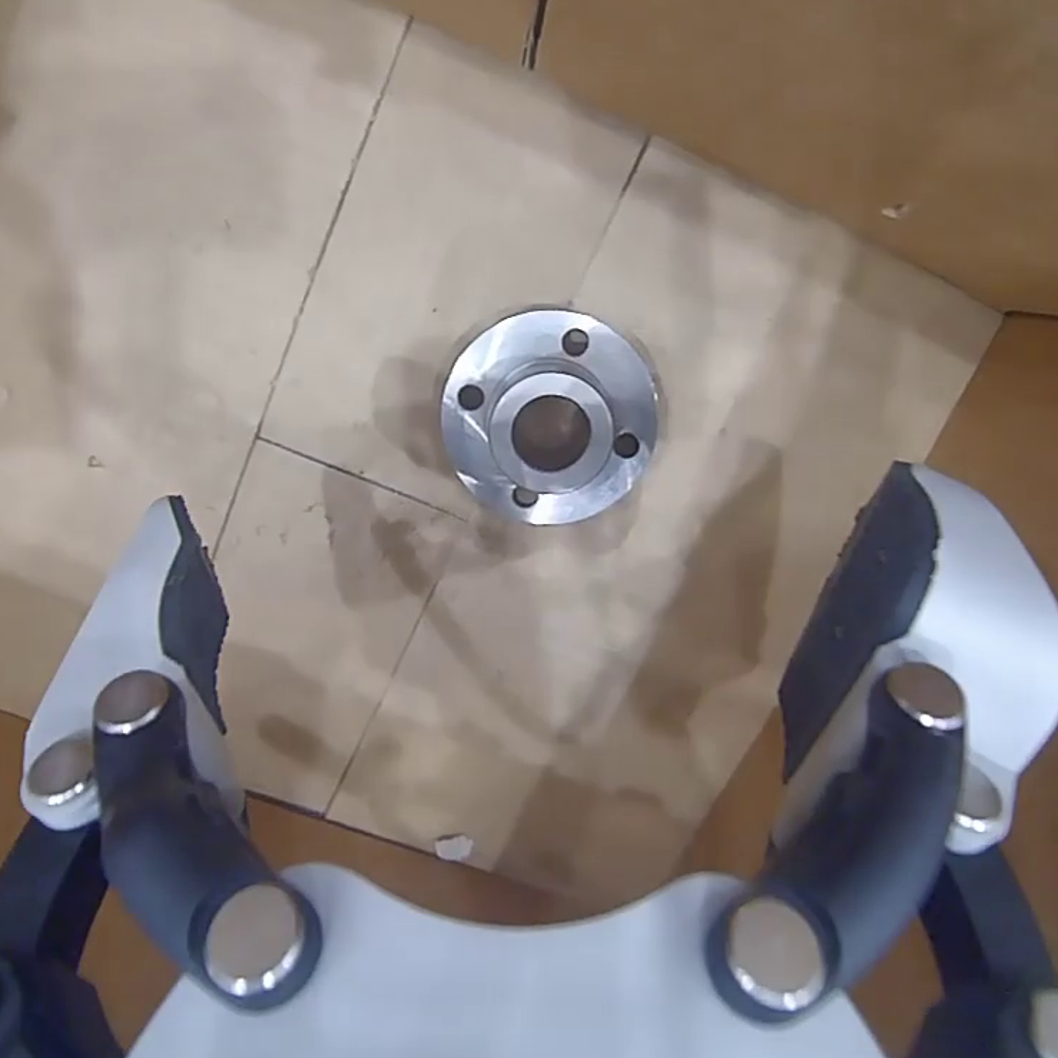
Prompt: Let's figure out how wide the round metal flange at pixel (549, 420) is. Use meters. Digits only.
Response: 0.053

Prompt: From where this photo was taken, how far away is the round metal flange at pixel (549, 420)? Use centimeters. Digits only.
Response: 16.8

